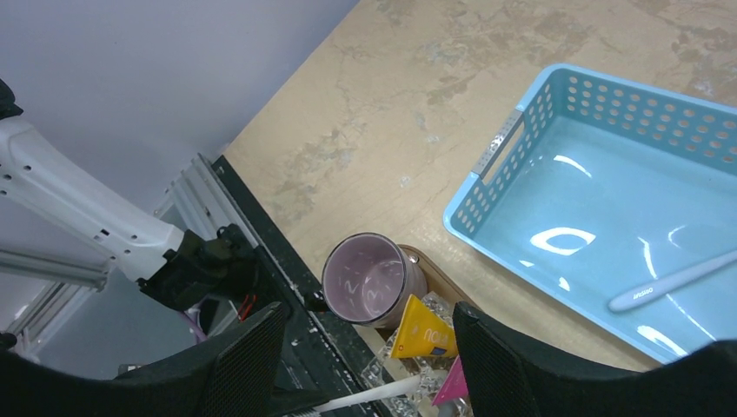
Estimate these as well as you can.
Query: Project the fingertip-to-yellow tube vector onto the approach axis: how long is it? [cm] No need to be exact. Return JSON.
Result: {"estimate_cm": 7}
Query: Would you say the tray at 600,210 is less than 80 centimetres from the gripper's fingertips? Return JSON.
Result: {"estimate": true}
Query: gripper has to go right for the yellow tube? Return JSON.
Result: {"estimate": true}
